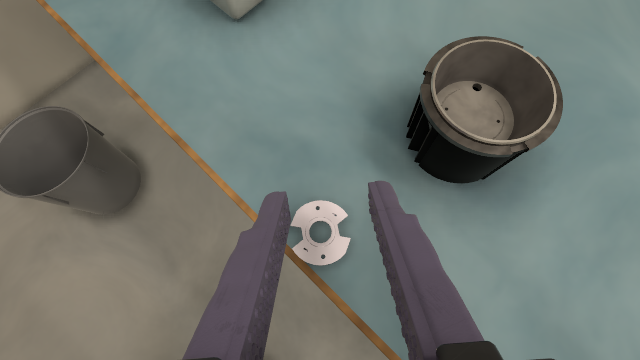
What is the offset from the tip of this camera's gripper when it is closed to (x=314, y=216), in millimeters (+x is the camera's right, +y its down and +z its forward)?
(-8, 13, 43)

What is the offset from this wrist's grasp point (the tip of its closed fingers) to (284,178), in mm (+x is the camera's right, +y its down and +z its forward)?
(-28, -12, 55)

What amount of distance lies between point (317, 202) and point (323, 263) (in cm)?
3.9

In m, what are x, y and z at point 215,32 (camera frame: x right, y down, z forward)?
(-0.084, -0.119, 0.266)

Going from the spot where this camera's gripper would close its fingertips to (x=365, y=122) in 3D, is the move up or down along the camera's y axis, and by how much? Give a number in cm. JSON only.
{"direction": "up", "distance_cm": 5.2}

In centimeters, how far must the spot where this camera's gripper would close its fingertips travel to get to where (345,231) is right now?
4.9

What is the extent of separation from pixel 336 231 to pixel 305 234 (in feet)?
0.064

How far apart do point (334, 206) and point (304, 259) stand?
38 millimetres

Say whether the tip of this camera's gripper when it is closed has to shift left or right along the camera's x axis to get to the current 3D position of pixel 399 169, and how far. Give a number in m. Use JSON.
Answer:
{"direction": "right", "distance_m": 0.049}

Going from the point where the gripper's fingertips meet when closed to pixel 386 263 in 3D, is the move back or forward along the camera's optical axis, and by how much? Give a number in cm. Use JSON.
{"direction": "back", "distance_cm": 5.2}

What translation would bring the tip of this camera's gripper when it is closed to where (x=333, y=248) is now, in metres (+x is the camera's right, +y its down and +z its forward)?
(0.004, 0.032, 0.036)

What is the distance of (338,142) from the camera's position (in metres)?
0.230

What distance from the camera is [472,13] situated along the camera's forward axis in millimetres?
262

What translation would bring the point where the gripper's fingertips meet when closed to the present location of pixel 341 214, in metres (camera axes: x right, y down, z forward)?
(0.009, 0.011, 0.043)

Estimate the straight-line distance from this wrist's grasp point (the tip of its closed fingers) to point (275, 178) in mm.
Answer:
66

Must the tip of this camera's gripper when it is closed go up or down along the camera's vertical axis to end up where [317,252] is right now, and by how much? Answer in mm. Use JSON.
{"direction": "down", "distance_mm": 34}

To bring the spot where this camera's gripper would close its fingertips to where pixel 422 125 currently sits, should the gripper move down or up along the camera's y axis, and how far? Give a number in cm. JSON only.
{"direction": "up", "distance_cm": 4.3}

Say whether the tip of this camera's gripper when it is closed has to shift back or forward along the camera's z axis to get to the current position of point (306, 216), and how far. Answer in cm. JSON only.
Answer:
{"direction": "forward", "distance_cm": 4.3}

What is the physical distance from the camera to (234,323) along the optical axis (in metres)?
0.085

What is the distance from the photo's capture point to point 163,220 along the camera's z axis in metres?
1.001
